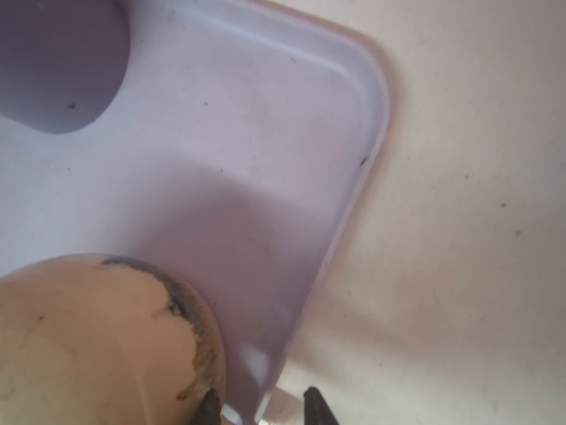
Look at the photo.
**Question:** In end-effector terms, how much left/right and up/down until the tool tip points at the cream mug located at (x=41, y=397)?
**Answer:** left: 0.049 metres, then up: 0.028 metres

